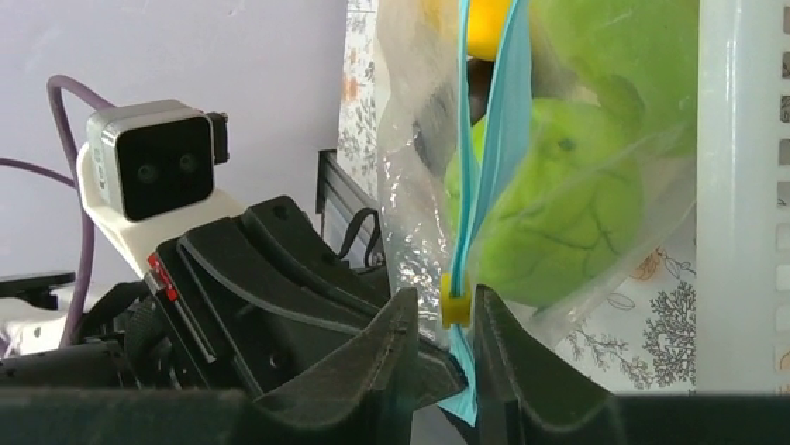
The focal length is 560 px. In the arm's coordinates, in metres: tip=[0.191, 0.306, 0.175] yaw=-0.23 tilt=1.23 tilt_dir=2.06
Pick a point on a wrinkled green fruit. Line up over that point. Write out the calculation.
Wrinkled green fruit: at (565, 221)
Going straight down, the gripper lands at: (458, 298)
Offset right in the picture ≈ -0.007 m (as if seen from straight overhead; perspective puts the point's pixel right of the landing spot)
Offset up in the picture ≈ 0.019 m
Picture right, in the arm's axes = (cos(yaw), sin(yaw)) = (cos(-0.23), sin(-0.23)) = (0.974, -0.228)
Picture up, in the arm's axes = (-sin(yaw), cos(yaw)) = (0.228, 0.974)
Move = offset right × picture right + offset up × picture up = -0.007 × (0.974, -0.228) + 0.019 × (0.228, 0.974) = (-0.002, 0.020) m
New position = tip + move = (0.191, 0.306) + (-0.002, 0.020) = (0.189, 0.326) m
Distance to move = √((-0.002)² + 0.020²) = 0.02010 m
Lined up already (within 0.02 m)? 0.02010 ≥ 0.02, so no
